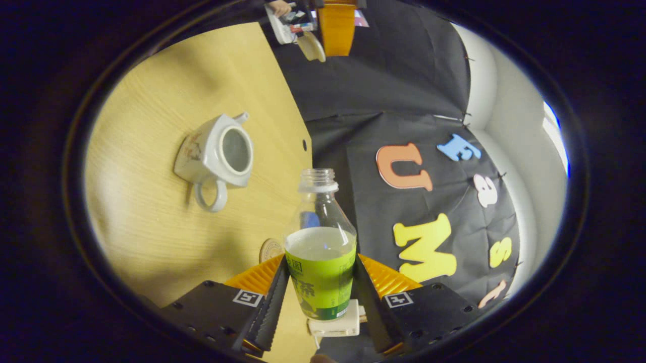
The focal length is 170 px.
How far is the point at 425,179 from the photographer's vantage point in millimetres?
773

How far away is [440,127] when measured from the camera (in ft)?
3.39

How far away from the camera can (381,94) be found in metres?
0.90

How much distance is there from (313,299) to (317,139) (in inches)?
37.56

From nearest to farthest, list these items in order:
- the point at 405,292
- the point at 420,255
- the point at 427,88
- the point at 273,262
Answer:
the point at 405,292
the point at 273,262
the point at 420,255
the point at 427,88

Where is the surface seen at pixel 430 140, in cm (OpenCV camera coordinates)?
(75.9, -36.5, 94.3)

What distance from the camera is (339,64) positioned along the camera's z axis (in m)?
0.69

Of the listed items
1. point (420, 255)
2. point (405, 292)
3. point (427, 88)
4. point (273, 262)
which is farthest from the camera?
point (427, 88)

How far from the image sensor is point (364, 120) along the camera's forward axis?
104.8cm

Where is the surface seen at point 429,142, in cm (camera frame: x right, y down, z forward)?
(74.4, -34.8, 93.3)

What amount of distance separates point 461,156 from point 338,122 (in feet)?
3.18

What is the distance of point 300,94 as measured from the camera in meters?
0.83

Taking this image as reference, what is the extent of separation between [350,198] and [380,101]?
0.83 m

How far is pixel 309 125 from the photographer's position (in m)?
1.04

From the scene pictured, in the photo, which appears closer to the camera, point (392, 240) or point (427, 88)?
point (392, 240)

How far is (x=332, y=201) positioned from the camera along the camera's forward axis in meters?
0.13

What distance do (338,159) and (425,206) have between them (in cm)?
54.2

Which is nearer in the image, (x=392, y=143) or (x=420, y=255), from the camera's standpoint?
(x=420, y=255)

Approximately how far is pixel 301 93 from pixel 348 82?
0.996ft

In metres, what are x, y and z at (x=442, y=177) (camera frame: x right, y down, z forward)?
(0.698, -0.053, 0.775)

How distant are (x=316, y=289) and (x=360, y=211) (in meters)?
0.61

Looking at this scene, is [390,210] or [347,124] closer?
[390,210]

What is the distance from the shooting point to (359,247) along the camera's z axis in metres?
0.61
